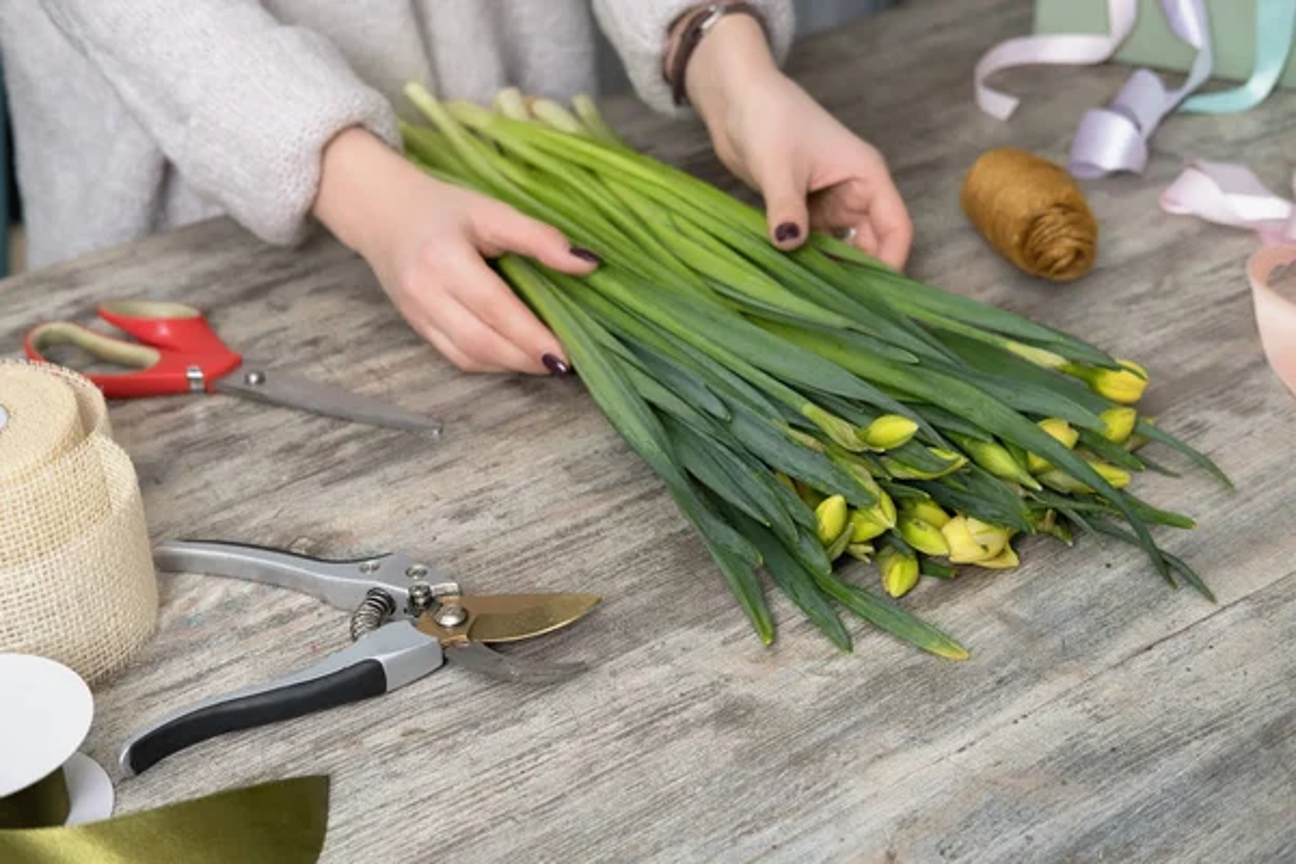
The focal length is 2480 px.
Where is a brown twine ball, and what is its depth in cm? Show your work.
Position in the image: (1031, 214)
Edge pixels: (977, 160), (1089, 268)
Size in pixels = √((1089 - 977)² + (268 - 160)²) = 156 px
Actual size ≈ 7.2 cm
Distance from the camera = focal length × actual size / size in pixels = 2480 × 7.2 / 156 = 114.5 cm
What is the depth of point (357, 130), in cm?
116.1
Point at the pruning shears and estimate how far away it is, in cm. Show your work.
Position in the image: (379, 631)
Edge pixels: (124, 748), (595, 601)
Size in pixels = √((595 - 124)² + (748 - 601)²) = 493 px
Actual size ≈ 18.3 cm
Distance from the camera = focal length × actual size / size in pixels = 2480 × 18.3 / 493 = 92.1 cm
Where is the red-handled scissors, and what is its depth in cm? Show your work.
Position in the image: (201, 366)
Edge pixels: (37, 327), (439, 426)
Size in pixels = √((439 - 37)² + (426 - 327)²) = 414 px
Actual size ≈ 18.3 cm
Distance from the camera = focal length × actual size / size in pixels = 2480 × 18.3 / 414 = 109.6 cm
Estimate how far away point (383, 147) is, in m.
1.157
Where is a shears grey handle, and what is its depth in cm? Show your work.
Position in the image: (292, 694)
Edge pixels: (119, 759), (439, 642)
Size in pixels = √((439 - 119)² + (759 - 642)²) = 341 px
Actual size ≈ 12.3 cm
Distance from the camera = focal length × actual size / size in pixels = 2480 × 12.3 / 341 = 89.5 cm
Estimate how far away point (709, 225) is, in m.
1.112
